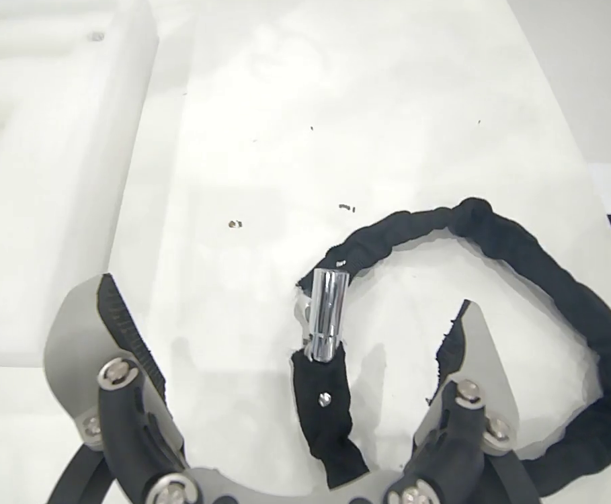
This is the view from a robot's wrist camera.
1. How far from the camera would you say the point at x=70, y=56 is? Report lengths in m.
0.249
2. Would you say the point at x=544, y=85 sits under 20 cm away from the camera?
no
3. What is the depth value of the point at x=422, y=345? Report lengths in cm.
19.7
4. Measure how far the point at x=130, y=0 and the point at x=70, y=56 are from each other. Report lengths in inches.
2.7
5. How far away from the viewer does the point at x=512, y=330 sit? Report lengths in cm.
20.4
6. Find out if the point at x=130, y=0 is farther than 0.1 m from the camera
yes
